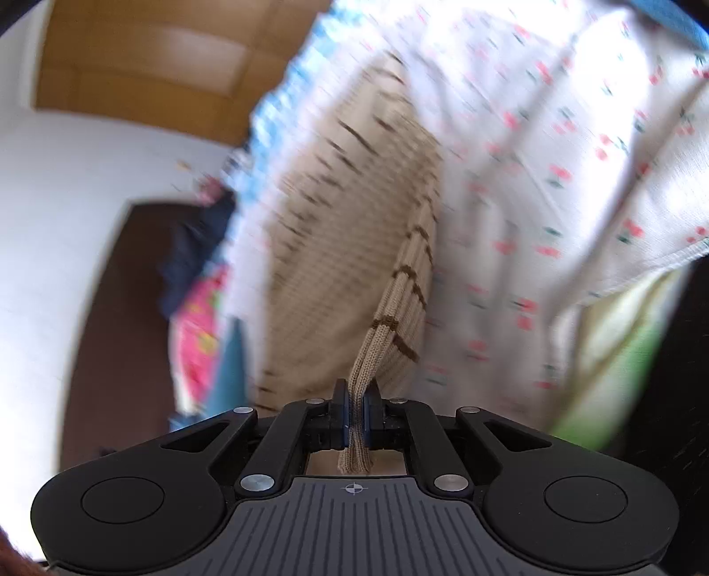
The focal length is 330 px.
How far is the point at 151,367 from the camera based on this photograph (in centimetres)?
106.6

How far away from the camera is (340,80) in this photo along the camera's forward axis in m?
0.455

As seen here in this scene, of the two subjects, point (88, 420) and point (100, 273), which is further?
point (100, 273)

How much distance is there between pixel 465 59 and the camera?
210mm

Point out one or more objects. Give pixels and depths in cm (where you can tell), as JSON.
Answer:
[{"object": "cherry-print bedsheet", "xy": [554, 177], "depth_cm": 13.0}, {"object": "yellow-green cover", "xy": [621, 355], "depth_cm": 9.8}, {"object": "beige striped sweater", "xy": [355, 248]}]

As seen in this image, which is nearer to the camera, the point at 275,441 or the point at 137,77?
the point at 275,441

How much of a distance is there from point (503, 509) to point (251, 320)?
0.612 metres

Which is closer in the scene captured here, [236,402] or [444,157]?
[444,157]

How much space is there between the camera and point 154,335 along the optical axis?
1.142 metres

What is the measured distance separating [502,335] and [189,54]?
2.564 metres

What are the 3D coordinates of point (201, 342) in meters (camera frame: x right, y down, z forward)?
(-0.429, 0.100, 0.846)

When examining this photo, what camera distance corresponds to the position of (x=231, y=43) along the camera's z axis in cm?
159.3

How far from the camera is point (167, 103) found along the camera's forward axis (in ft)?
6.003

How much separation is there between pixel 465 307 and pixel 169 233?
1.618 metres

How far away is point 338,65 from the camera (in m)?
0.447

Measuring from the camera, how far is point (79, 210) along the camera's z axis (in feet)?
4.226

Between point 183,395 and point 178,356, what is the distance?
138 mm

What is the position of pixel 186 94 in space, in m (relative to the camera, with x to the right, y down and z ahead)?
(-1.242, -1.551, 1.823)
